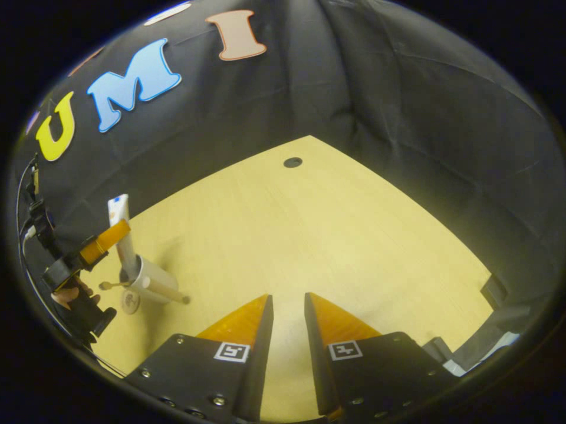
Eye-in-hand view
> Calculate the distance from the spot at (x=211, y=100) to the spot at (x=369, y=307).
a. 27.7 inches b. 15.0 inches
a
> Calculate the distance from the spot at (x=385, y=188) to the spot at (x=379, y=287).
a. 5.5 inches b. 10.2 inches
b
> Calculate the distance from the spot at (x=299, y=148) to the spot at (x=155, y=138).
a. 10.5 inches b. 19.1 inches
b
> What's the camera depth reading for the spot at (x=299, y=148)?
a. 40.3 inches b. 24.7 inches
b
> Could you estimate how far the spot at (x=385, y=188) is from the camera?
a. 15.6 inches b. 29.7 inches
a
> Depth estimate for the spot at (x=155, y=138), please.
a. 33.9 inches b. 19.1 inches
b
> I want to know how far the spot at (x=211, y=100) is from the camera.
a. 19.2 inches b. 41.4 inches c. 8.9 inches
a
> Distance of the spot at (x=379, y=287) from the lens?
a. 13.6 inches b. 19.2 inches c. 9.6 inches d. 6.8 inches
c
